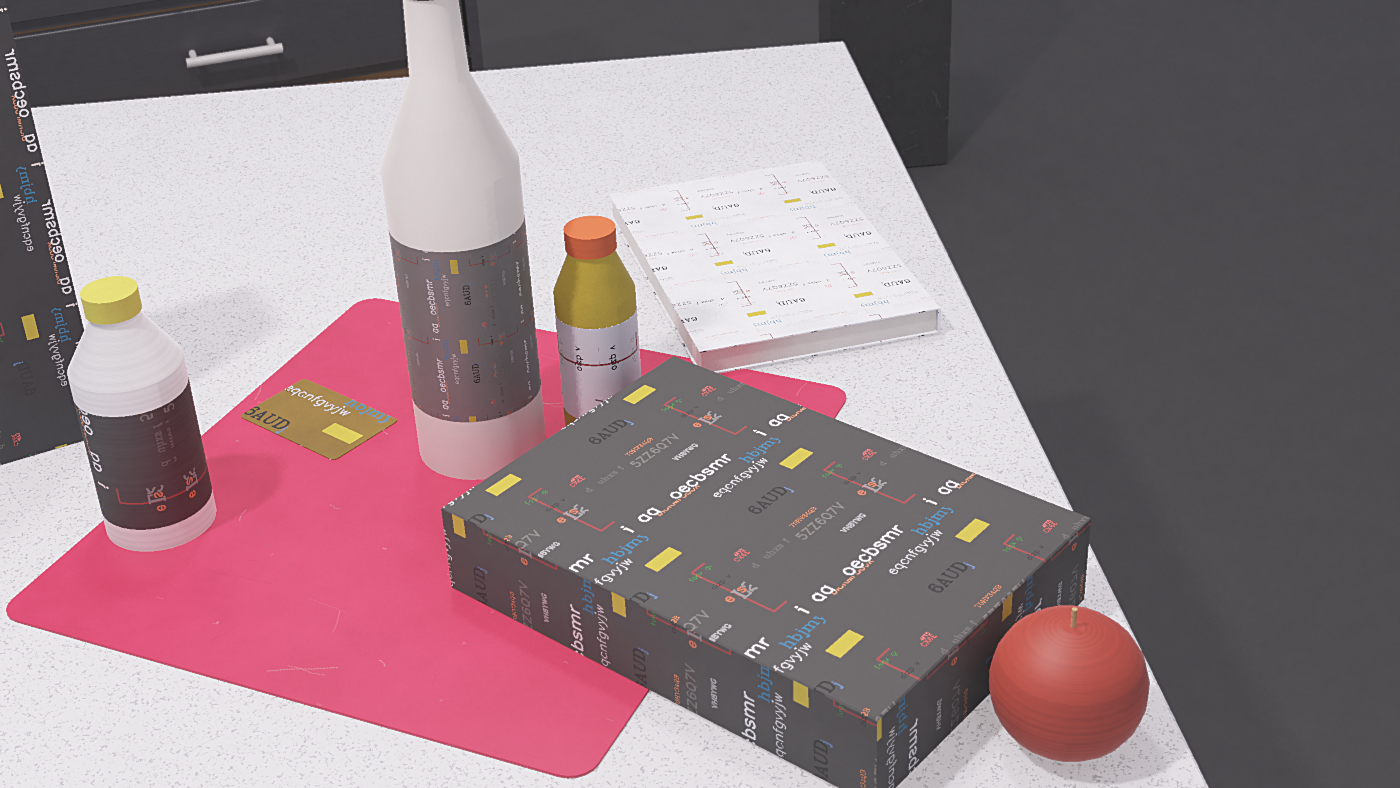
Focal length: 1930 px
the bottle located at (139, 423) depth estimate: 103.5 cm.
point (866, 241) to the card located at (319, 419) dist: 39.1 cm.
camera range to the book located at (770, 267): 129.3 cm.
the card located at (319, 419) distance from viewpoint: 118.7 cm.
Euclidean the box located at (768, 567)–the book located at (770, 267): 37.8 cm.
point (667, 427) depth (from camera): 106.7 cm.
